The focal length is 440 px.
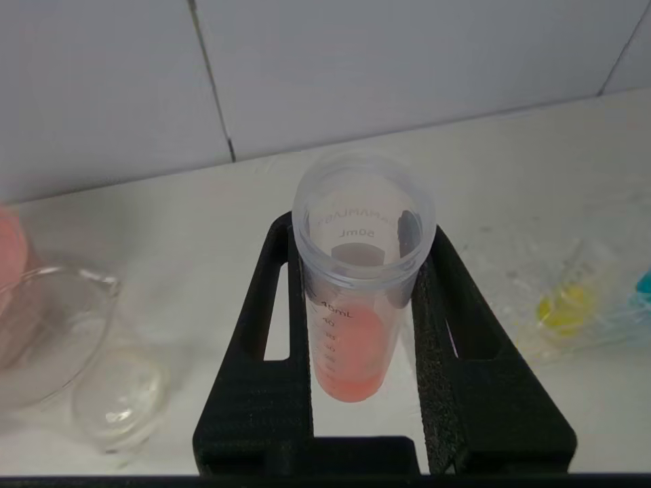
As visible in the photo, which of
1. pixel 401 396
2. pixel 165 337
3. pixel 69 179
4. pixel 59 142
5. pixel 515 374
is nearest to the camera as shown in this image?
pixel 515 374

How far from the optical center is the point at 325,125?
433 mm

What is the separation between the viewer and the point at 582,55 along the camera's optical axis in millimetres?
430

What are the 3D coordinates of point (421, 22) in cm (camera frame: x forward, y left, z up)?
(36.6, -8.1, 18.6)

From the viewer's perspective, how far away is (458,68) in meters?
0.41

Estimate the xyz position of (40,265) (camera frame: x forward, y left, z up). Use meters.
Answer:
(0.377, 0.250, -0.019)

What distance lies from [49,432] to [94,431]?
0.03 metres

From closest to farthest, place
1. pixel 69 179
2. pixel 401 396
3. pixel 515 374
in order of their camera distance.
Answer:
pixel 515 374 → pixel 401 396 → pixel 69 179

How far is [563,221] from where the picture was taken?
1.262ft

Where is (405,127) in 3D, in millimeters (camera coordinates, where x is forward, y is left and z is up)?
(458, -83, 122)

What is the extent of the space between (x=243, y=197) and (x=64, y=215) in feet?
0.56

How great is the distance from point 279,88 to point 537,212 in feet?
0.84

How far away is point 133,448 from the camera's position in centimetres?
29.2

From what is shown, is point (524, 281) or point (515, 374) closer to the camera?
point (515, 374)

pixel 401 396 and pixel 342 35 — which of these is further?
pixel 342 35

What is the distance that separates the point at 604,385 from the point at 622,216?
162 mm

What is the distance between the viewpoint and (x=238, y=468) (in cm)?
6.7

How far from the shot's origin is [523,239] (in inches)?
14.78

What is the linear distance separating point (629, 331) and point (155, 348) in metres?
0.36

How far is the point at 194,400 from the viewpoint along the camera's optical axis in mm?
309

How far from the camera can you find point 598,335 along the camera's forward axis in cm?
32.5

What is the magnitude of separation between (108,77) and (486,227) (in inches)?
13.26

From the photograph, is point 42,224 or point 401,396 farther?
point 42,224
